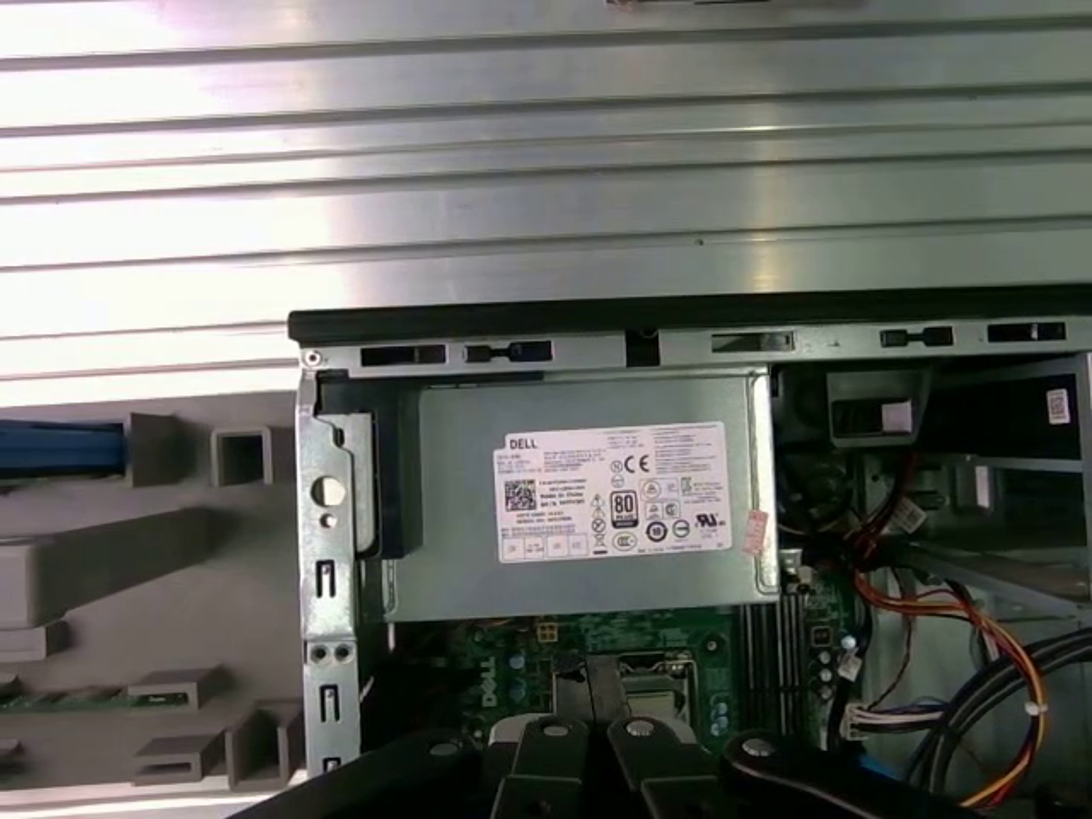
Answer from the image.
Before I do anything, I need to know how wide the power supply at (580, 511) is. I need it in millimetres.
75 mm
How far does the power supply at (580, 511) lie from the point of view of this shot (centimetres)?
22 cm
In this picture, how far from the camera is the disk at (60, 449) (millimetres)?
290 mm
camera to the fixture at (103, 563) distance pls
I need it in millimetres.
275 mm
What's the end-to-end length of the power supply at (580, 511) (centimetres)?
12 cm
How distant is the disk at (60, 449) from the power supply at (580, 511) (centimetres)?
23 cm
